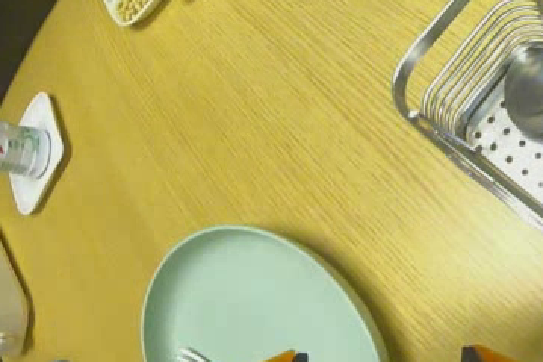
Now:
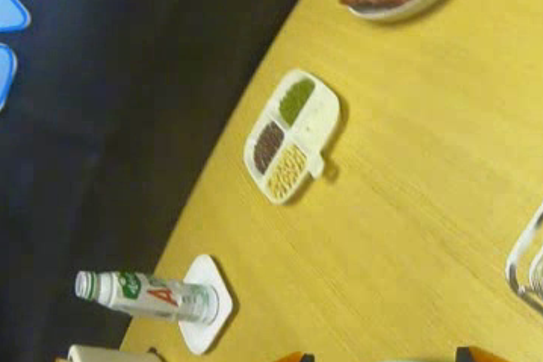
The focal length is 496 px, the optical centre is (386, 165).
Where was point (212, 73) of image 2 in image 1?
out of view
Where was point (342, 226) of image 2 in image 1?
[192, 51]
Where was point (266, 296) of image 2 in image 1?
[101, 139]
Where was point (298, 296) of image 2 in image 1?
[134, 137]
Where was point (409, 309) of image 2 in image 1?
[257, 154]
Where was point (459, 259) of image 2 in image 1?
[326, 93]
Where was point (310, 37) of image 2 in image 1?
out of view
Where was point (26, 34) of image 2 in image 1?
out of view
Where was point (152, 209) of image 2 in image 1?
out of view
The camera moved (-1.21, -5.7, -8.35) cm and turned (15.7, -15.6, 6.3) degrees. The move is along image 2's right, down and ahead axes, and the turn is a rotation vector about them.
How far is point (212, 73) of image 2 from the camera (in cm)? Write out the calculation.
In image 1: out of view, so can't triangulate
Estimated depth ~ 81.3 cm
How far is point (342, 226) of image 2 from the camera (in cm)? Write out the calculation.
In image 1: (192, 51)
Lens distortion: too large to triangulate
Estimated depth ~ 53.8 cm
